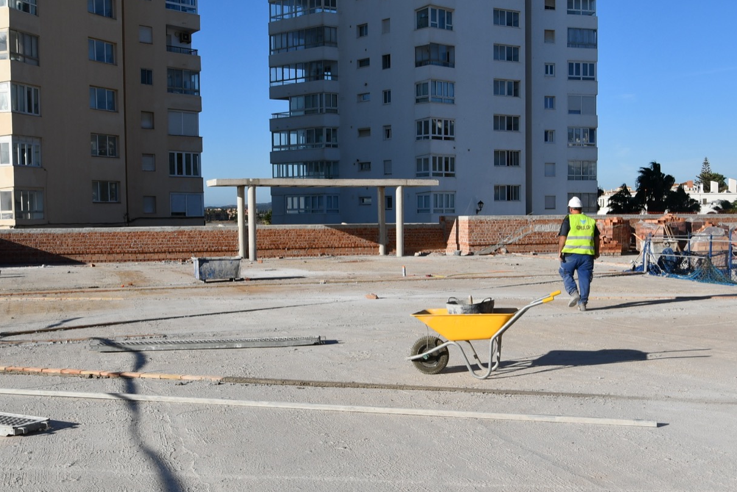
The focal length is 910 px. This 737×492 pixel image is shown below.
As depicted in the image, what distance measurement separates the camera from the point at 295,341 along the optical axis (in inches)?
462

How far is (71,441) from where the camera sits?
707cm

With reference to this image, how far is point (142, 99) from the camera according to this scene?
52110 millimetres

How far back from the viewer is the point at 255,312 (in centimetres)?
1569

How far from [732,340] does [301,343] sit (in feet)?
18.3

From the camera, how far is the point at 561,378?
9143mm

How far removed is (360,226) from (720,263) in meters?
15.0

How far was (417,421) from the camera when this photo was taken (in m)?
7.48

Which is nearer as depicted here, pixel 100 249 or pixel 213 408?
pixel 213 408

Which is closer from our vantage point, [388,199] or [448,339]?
[448,339]

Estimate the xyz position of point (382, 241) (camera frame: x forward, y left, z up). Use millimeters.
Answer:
(35222, -560, 168)

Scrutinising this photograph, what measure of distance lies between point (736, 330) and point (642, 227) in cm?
2492

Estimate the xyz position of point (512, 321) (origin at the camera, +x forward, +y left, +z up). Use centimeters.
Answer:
(875, -140, -73)

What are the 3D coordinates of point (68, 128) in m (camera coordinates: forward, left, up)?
(45.66, 14.38, 5.63)

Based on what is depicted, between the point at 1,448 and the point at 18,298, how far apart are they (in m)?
13.2

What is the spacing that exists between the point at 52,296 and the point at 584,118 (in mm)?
54698

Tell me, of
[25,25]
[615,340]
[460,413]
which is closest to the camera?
[460,413]

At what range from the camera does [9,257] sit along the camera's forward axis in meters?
30.6

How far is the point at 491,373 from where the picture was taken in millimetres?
9288

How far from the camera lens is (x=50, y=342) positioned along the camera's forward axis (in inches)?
490

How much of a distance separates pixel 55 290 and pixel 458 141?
4526 centimetres

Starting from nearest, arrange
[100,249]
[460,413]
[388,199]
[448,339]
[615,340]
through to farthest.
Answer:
1. [460,413]
2. [448,339]
3. [615,340]
4. [100,249]
5. [388,199]
